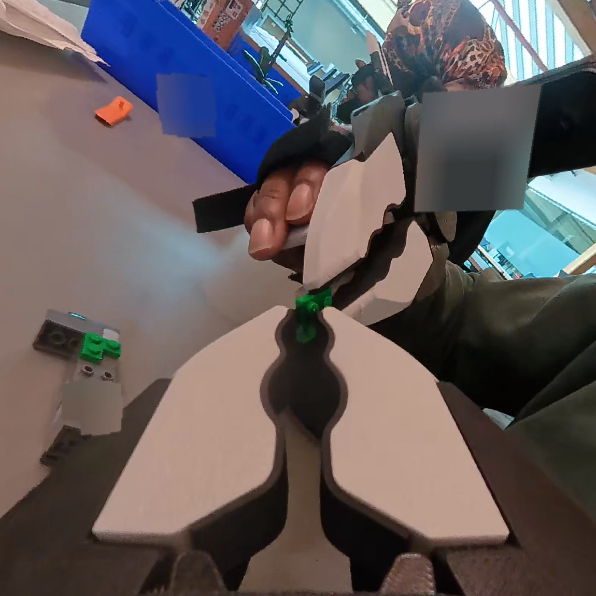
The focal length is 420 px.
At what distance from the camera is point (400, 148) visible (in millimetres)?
199

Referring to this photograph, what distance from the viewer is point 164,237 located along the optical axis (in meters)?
0.344

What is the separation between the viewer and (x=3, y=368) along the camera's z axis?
0.175 m

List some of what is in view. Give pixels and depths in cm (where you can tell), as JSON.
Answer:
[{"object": "orange brick", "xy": [113, 110], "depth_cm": 44.8}, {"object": "blue bin", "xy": [188, 70]}]

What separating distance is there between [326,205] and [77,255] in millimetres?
176

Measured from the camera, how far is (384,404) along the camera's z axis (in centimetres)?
8.6

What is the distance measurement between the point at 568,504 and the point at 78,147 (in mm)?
398

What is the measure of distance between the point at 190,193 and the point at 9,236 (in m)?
0.231

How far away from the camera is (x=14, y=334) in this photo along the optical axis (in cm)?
19.0

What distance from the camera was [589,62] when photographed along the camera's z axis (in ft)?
0.588

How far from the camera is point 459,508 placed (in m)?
0.063

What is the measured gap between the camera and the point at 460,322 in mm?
404

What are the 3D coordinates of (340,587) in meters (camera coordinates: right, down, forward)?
(0.022, 0.150, 0.200)

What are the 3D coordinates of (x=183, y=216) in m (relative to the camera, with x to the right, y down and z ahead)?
(-0.103, -0.072, 0.397)
